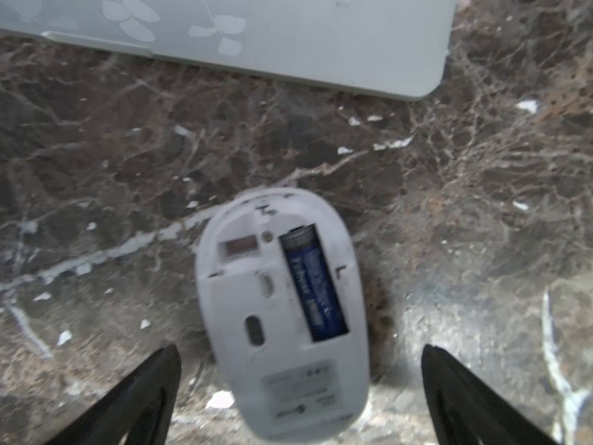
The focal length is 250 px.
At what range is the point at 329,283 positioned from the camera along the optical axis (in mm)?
91

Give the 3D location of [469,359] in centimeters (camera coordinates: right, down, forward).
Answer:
(7.8, 5.7, 11.4)

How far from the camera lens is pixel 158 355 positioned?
0.294ft

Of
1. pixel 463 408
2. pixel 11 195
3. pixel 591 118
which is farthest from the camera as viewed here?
pixel 11 195

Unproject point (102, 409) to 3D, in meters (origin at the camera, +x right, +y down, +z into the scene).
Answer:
(-0.050, 0.045, 0.067)

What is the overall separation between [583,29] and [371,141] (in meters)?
0.097

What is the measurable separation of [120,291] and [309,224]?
10.5cm

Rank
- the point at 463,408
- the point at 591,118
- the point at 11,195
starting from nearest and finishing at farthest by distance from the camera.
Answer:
the point at 463,408 < the point at 591,118 < the point at 11,195

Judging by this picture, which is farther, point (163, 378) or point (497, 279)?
point (497, 279)

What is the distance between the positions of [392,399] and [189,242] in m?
0.118

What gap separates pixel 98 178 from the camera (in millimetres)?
127

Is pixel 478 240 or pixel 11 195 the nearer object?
pixel 478 240

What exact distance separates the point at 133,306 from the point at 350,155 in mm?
127

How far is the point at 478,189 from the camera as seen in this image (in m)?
0.110

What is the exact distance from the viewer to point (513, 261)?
0.362 ft

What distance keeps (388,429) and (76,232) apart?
0.177 metres

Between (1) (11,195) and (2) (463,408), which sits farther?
(1) (11,195)

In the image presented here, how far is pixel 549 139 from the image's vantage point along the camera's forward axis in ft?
0.351

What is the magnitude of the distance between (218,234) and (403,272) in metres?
0.082

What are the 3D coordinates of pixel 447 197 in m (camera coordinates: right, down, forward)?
(0.067, -0.011, 0.112)

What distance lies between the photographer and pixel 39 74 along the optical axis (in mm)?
127

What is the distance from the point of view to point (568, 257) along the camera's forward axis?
10.8cm

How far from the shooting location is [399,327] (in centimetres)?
11.6
